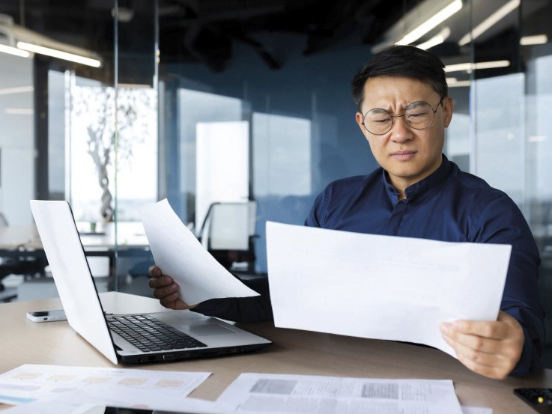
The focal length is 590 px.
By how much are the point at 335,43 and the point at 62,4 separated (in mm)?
2128

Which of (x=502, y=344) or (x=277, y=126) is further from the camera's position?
(x=277, y=126)

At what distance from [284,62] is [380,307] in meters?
3.79

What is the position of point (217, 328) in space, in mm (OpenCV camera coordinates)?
(-142, 294, 1427)

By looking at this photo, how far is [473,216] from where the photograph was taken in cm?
155

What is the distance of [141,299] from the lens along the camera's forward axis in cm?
197

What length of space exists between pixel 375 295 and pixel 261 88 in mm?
3762

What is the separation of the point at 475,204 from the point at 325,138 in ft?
9.80

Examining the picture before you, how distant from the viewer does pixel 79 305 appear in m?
1.26

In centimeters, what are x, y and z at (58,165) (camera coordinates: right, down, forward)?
(-164, -31, 442)

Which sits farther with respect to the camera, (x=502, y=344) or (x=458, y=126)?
(x=458, y=126)

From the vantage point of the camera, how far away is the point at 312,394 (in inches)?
38.6

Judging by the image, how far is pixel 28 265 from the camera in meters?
4.48

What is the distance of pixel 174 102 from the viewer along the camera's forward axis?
15.2 feet

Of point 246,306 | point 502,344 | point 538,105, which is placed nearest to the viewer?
point 502,344

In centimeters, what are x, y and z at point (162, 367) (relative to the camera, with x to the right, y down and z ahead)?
(-22, 31, 113)

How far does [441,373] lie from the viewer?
1118 millimetres

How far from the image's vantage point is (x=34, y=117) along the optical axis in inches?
173

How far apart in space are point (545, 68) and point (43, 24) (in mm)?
3672

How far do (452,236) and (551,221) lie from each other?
2802 millimetres

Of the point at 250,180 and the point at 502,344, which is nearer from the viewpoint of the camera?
the point at 502,344

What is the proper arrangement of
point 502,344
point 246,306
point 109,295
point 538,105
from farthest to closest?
point 538,105 > point 109,295 > point 246,306 > point 502,344

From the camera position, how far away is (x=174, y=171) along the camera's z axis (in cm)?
465
